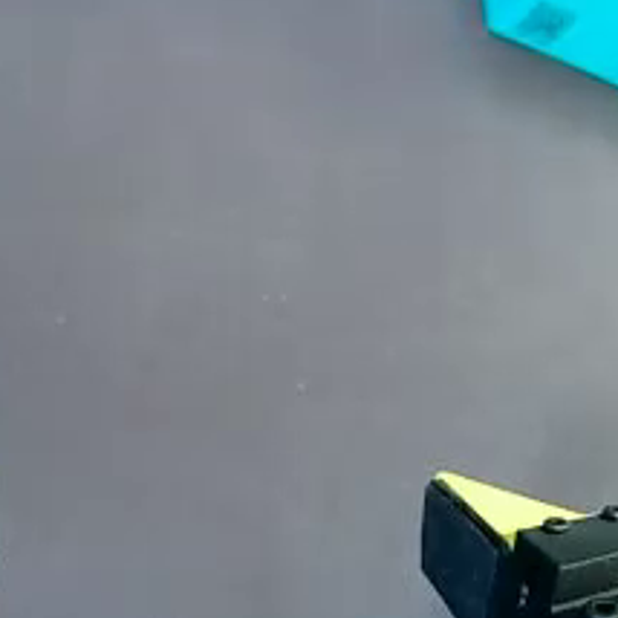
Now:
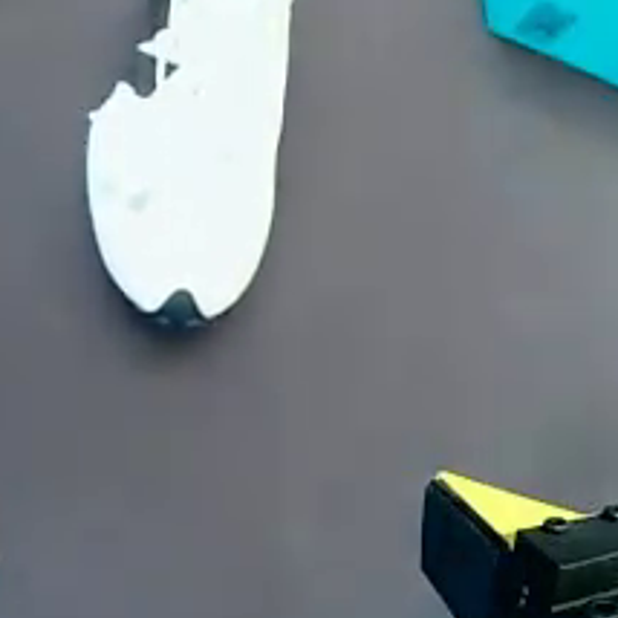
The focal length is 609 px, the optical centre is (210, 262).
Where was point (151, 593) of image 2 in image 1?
[150, 593]
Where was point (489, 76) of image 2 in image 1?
[488, 76]
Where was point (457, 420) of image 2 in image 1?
[456, 420]
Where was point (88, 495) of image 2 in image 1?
[86, 495]
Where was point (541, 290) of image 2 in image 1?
[540, 290]
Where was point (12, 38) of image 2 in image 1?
[12, 40]
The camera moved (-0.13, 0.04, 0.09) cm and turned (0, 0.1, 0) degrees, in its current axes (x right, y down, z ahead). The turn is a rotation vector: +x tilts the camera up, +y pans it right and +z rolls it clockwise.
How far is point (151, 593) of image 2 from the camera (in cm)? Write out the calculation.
In image 1: (150, 593)
Lens distortion: too large to triangulate
Depth by eye: about 30.0 cm
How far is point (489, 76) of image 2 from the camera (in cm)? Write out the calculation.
In image 1: (488, 76)
Lens distortion: too large to triangulate
Depth by eye: about 44.9 cm
